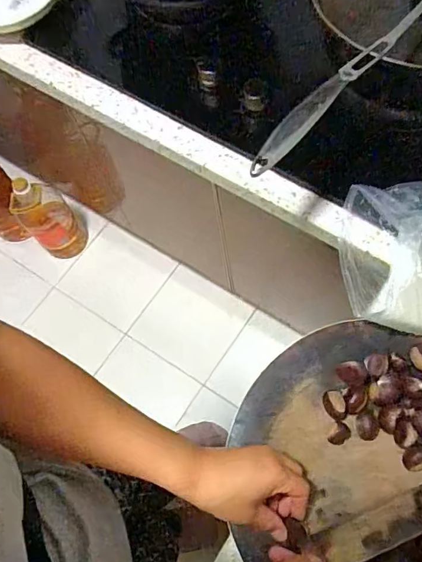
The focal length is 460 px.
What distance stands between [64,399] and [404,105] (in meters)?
0.605

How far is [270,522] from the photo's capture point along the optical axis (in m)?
0.452

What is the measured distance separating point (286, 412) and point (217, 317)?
3.041ft

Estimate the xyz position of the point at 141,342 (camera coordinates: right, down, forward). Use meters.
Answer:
(-0.216, 0.200, 1.474)

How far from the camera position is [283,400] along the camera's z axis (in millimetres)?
546

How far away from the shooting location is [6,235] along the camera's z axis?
1655mm

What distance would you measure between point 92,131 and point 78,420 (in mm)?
1444

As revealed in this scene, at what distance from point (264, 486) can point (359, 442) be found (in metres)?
0.143

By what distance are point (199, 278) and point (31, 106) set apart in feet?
2.646

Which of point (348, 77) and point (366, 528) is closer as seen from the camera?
point (366, 528)

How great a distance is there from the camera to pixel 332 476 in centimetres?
50.7

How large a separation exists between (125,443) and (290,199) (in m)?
0.449

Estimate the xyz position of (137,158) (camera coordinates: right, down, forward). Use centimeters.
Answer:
(-25.2, -42.4, 168.3)

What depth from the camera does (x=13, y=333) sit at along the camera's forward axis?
0.372m

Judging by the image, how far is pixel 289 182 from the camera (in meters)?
0.700

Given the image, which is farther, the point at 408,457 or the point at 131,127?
the point at 131,127

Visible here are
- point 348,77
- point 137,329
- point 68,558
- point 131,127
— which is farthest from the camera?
point 137,329

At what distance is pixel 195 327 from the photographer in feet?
4.809

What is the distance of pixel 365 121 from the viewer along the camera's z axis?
0.692 m

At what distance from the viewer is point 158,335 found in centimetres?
147.8

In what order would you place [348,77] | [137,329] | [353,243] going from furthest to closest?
[137,329], [353,243], [348,77]

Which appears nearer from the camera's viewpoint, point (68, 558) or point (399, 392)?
point (68, 558)

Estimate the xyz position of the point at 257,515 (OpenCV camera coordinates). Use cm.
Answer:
(4.6, 23.6, 44.3)
